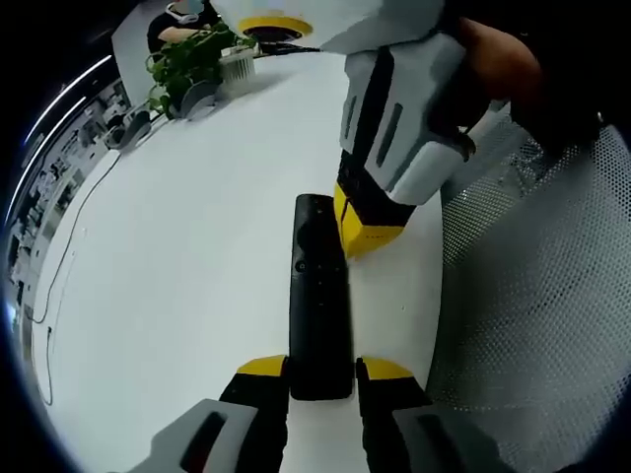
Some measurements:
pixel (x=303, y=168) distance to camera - 211 mm
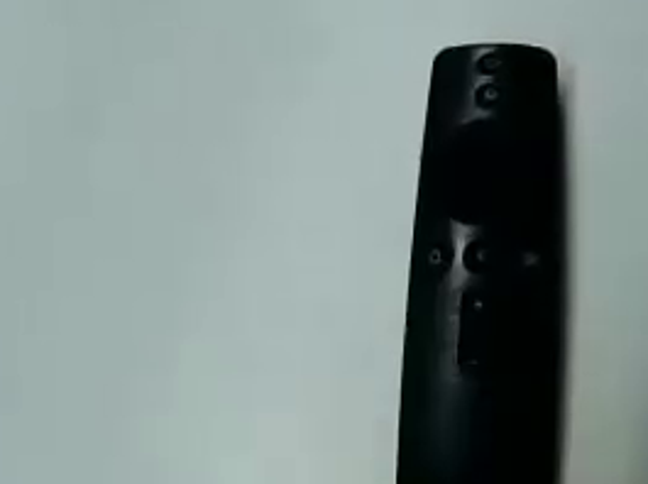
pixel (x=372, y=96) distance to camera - 163 mm
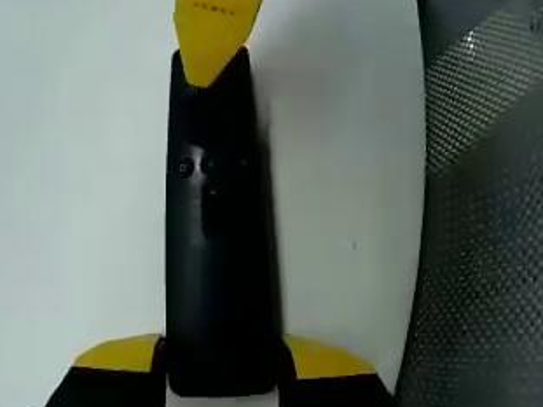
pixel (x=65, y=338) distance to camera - 124 mm
